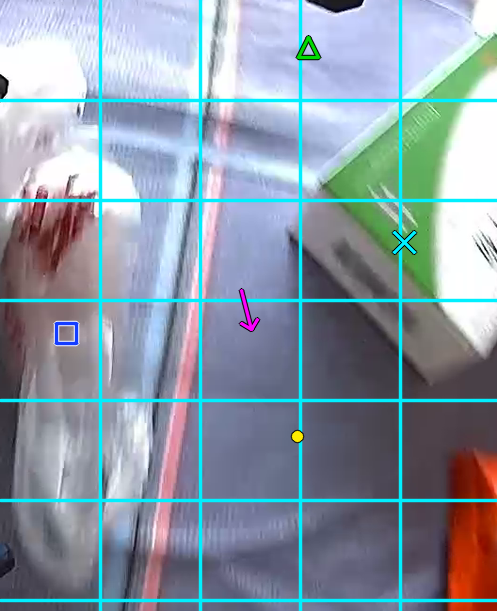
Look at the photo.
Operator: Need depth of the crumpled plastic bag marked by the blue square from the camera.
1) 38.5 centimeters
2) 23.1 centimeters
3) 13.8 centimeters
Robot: 3
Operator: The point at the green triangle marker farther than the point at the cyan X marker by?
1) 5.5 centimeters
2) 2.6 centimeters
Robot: 1
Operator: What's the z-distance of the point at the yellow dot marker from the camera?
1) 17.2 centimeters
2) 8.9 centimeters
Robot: 1
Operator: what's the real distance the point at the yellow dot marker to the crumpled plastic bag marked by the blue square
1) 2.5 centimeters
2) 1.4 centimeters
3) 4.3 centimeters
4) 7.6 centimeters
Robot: 4
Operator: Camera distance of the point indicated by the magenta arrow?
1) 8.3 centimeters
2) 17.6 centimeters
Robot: 2
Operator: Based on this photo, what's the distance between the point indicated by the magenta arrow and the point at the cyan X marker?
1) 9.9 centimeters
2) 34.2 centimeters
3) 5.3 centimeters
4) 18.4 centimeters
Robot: 3
